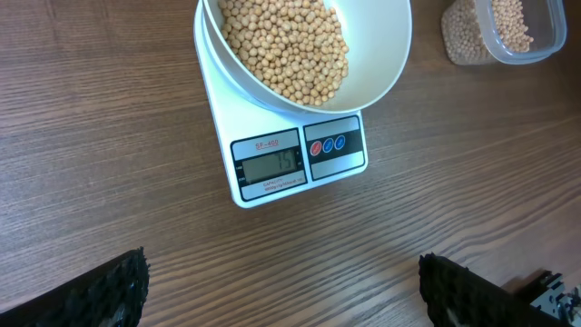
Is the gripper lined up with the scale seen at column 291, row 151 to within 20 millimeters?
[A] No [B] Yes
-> A
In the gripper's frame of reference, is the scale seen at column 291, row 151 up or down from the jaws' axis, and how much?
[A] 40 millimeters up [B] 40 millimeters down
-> B
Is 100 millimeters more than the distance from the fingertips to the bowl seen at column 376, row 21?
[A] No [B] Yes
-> A
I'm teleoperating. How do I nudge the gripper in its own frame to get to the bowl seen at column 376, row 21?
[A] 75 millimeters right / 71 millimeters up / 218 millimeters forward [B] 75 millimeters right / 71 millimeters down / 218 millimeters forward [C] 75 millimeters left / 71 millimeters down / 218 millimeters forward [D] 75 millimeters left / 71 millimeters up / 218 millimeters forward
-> A
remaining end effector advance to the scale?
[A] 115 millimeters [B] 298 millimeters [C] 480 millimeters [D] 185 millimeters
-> D
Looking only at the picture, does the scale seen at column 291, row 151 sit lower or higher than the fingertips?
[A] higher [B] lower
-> A
